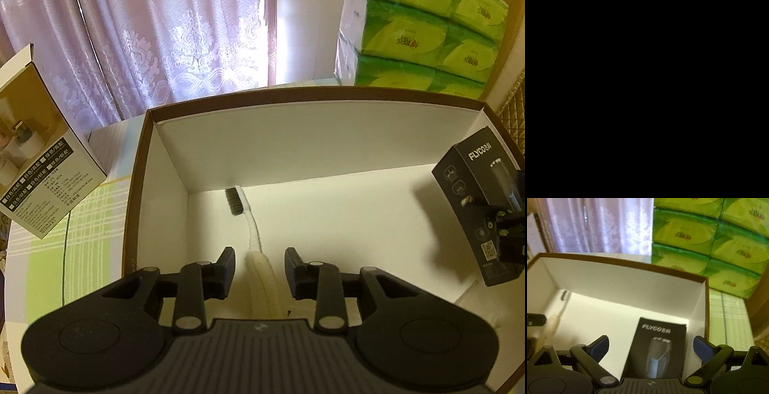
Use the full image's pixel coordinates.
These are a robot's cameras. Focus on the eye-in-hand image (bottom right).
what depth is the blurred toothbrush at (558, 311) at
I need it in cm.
approximately 29.1 cm
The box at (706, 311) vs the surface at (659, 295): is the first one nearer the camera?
yes
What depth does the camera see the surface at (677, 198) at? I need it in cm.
approximately 22.7 cm
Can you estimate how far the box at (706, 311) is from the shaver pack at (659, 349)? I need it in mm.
approximately 85 mm
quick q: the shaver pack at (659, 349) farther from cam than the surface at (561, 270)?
no
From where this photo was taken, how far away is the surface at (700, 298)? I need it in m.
approximately 0.213 m
